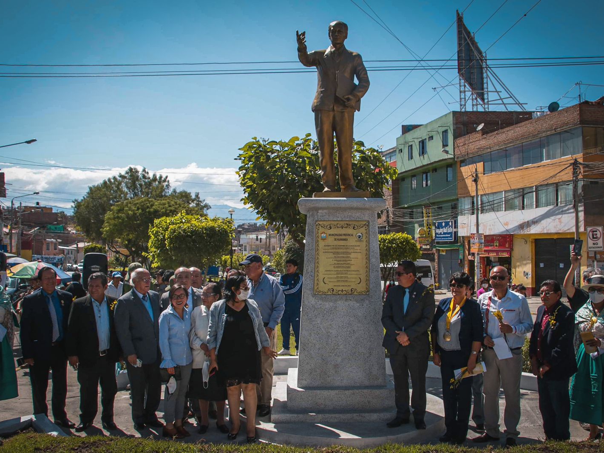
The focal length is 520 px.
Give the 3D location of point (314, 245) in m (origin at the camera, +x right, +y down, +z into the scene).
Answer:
(0.15, 0.22, 6.02)

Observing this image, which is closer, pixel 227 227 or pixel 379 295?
pixel 379 295

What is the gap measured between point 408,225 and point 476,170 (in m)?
11.8

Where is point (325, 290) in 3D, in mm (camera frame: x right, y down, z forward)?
(273, 737, 5921)

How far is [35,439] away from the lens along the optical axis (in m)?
4.49

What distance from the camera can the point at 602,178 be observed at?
2531 cm

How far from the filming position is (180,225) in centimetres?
2315

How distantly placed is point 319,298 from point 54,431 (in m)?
2.96

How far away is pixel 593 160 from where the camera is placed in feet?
83.9

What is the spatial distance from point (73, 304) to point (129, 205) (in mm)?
39437

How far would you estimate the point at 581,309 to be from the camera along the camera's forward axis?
18.7ft

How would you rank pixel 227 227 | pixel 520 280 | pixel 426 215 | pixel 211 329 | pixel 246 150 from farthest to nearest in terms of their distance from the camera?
pixel 426 215, pixel 520 280, pixel 227 227, pixel 246 150, pixel 211 329

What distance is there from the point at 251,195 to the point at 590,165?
21945 millimetres

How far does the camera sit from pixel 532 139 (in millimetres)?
28848

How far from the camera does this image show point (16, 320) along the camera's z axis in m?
6.01

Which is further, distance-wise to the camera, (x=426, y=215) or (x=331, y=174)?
(x=426, y=215)

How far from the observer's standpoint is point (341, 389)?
5.75m

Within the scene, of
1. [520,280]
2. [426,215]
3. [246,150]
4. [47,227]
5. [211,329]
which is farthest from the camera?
[47,227]

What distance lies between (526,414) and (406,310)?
2.38 meters

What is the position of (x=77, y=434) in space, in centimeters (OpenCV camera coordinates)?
(-241, 224, 558)

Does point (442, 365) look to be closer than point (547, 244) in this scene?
Yes

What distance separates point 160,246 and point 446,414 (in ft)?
65.7

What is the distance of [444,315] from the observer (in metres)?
5.43
